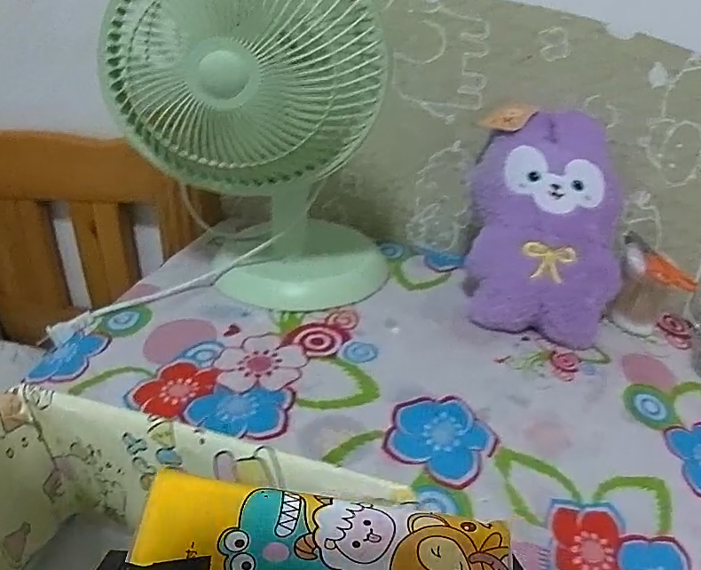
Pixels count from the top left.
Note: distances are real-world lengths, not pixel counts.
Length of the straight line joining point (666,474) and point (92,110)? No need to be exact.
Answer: 74 centimeters.
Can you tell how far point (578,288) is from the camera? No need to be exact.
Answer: 43 centimeters.
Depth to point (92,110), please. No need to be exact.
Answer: 65 centimeters.
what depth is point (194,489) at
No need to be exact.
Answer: 10 centimeters.
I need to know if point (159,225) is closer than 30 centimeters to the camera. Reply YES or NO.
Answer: NO.
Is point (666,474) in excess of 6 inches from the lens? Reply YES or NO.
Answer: YES.
